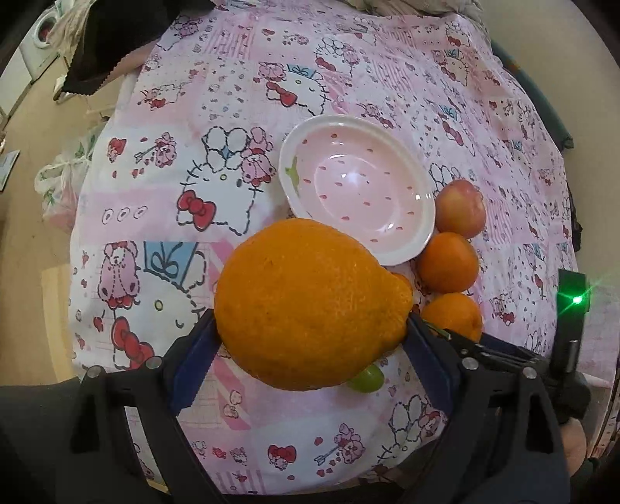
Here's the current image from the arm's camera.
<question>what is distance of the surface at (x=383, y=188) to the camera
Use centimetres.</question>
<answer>29.1 centimetres</answer>
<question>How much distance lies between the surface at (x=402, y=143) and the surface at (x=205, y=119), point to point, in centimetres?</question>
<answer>26.1 centimetres</answer>
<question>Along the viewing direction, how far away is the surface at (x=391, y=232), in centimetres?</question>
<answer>27.1 centimetres</answer>
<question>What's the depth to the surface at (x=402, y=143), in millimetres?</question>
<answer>294 millimetres</answer>
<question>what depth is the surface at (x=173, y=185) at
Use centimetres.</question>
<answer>20.5 centimetres</answer>
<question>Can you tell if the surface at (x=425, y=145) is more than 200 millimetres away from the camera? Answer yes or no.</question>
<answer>yes</answer>
